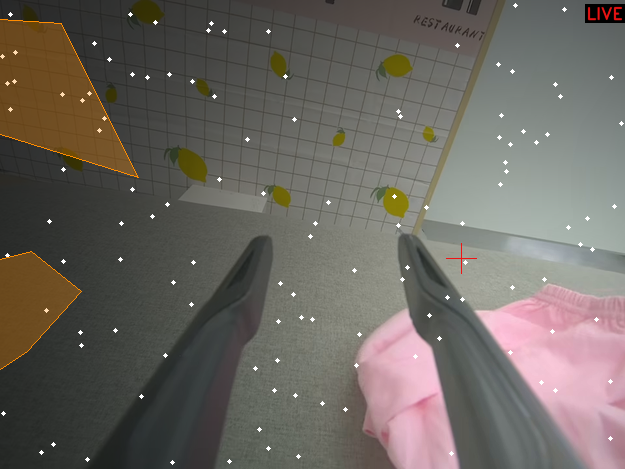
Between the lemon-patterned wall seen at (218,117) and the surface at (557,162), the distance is 105.8 centimeters.
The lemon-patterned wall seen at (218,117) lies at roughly 79.9 centimeters from the camera.
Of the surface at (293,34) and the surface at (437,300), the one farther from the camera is the surface at (293,34).
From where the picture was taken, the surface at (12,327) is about 21.2 centimeters away.
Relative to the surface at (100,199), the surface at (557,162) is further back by 60.6 centimeters.
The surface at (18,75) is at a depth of 75.4 centimeters.
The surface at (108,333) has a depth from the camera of 22.0 centimeters.
